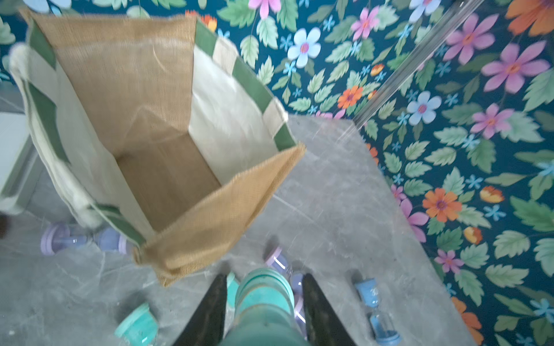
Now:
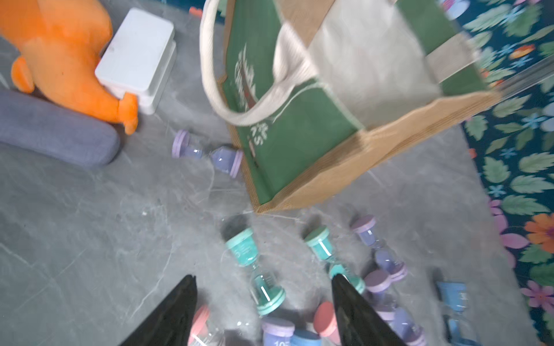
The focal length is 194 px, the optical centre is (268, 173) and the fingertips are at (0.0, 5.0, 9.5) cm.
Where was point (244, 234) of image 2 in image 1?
[134, 315]
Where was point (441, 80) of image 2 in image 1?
[273, 136]
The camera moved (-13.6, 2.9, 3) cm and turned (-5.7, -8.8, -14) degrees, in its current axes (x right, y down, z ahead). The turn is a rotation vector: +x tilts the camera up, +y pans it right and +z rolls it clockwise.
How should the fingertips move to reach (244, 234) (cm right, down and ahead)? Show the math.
Match in image 1: (134, 315)
Lens distortion: small
Corrected for the turn = (134, 315) rotated by (5.7, 8.8, 14) degrees = (157, 249)
Disparity in x = 157 − 244 = -87 px
Pixels from centre = 157 − 268 = -111 px
Depth = (focal length × move right − pixels from centre × move ahead) / disparity = (194 × (-13.6) − (-111) × 3) / (-87) = (-2638.4 − (-333)) / (-87) = -2305.4 / (-87) = 26.5 cm
Right of the camera ≈ -3.3 cm
Down from the camera ≈ 7.8 cm
From the fingertips = (right, down, depth) − fingertips = (-3.3, 7.8, 26.5) − (0.0, 5.0, 9.5) = (-3.3, 2.8, 17.0) cm
Is that point where the fingertips would close? no
